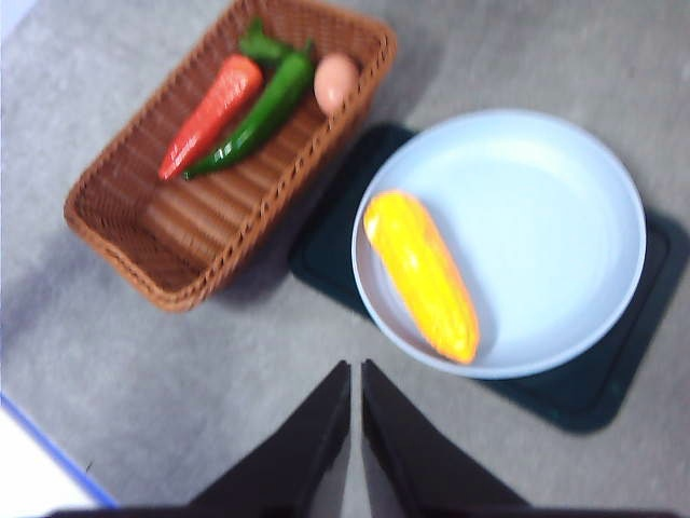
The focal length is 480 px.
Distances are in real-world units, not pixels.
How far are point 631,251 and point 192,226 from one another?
360 millimetres

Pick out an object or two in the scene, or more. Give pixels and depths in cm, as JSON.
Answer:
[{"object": "orange-yellow corn", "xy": [421, 273], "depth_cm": 33.7}, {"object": "flat black tray", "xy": [325, 254], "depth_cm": 40.8}, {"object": "peach-coloured egg", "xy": [335, 81], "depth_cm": 41.2}, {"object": "brown wicker basket", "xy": [141, 221], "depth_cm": 47.7}, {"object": "red-orange carrot", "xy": [210, 113], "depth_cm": 45.4}, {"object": "blue plate", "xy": [539, 206], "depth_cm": 36.6}]

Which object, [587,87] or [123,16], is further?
[123,16]

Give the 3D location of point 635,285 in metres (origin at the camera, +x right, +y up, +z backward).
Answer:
(0.176, -0.017, -0.305)

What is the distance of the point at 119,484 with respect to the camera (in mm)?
384

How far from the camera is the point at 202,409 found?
388 millimetres

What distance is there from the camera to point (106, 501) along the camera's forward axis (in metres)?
0.381

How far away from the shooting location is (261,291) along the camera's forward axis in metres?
0.415

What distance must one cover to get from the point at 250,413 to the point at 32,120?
49.8 centimetres

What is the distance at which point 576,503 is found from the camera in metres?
0.295

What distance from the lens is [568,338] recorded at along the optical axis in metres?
0.315

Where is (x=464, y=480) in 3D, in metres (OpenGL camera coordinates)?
(0.016, -0.032, -0.070)

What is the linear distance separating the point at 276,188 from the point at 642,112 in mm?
291

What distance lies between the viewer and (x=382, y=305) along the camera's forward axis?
1.181 feet

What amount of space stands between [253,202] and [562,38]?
0.311 m

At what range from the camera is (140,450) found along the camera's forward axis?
0.390 metres

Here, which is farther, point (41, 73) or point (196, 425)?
point (41, 73)

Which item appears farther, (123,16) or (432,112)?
(123,16)
